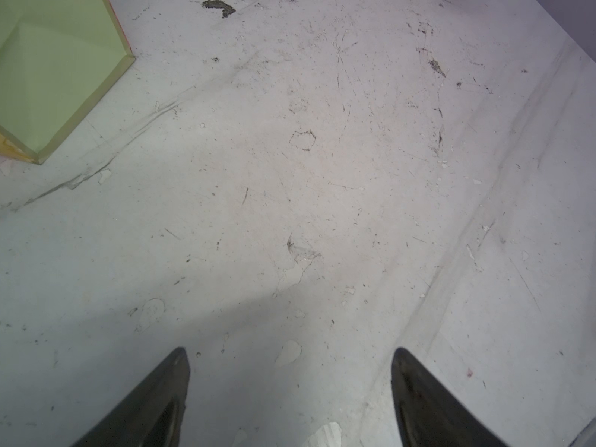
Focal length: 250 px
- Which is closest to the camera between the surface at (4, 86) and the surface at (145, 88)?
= surface at (4, 86)
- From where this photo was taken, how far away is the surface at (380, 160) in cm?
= 23.0
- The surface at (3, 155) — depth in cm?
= 14.9
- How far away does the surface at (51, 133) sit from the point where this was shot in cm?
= 16.1
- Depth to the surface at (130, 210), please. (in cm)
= 16.4
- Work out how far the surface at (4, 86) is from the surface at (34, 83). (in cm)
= 1.6
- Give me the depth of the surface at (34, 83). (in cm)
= 14.6
